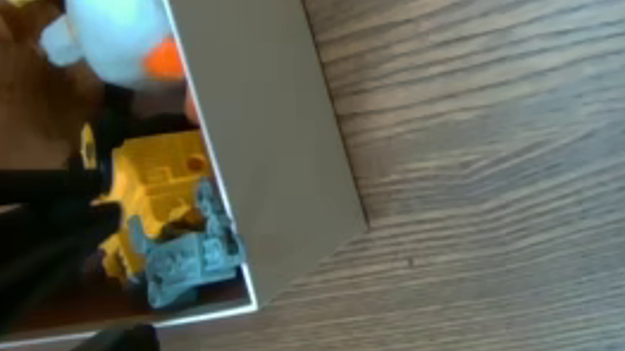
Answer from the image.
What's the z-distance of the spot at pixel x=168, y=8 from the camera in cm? 27.7
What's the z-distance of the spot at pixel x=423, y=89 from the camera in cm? 33.5
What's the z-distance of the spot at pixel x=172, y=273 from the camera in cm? 31.4
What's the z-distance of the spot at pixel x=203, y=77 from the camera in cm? 28.6
